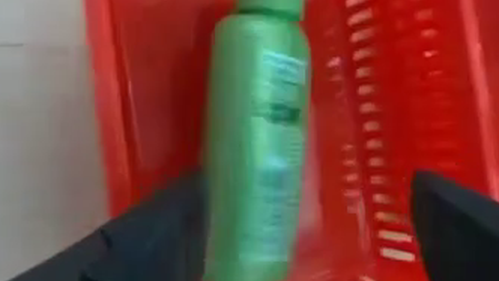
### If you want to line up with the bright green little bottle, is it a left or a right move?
Confirmed: left.

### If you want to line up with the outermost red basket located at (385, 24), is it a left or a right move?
Confirmed: right.

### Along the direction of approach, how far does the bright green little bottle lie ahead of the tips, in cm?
3.5 centimeters in the pointing direction.

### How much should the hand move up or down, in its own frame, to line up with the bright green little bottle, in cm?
Target offset 0.2 centimeters up.

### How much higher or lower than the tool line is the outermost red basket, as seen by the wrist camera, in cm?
2.2 centimeters up in the wrist view.

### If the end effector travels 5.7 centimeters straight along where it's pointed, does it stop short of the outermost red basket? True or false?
True.

